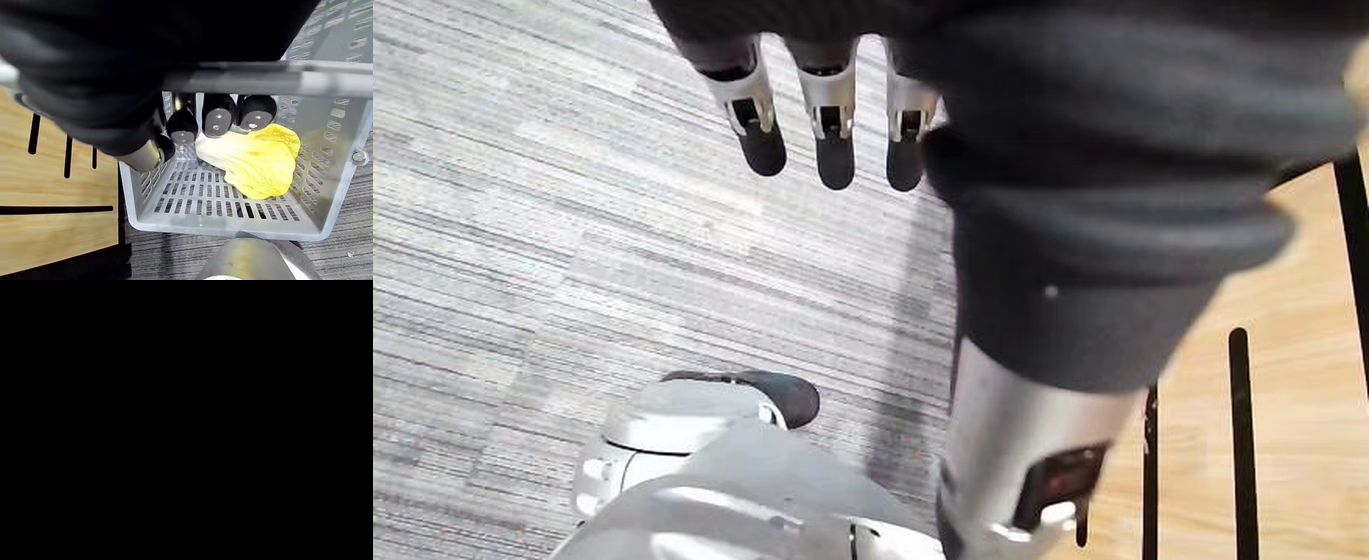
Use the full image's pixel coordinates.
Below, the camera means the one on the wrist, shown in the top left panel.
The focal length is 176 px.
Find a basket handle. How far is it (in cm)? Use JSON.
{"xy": [279, 79], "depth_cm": 6.7}
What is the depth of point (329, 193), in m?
0.222
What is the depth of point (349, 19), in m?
0.178
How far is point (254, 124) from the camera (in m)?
0.091
